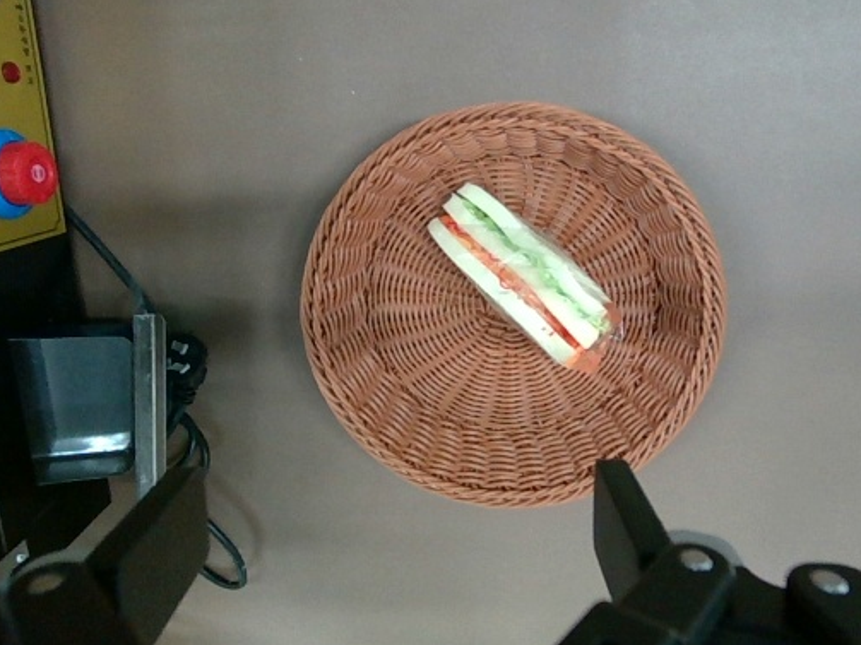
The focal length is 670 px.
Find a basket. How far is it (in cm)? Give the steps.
Pixel: (428, 377)
Edge pixels: (302, 304), (724, 304)
Span in pixels = 724 − 302 = 422 px
Real span ≈ 29.2 cm
Distance = focal length × real span ÷ span in pixels = 670 × 29.2 ÷ 422 = 46.4 cm
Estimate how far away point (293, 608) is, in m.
0.581
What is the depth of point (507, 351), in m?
0.508
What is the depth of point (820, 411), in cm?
52.9
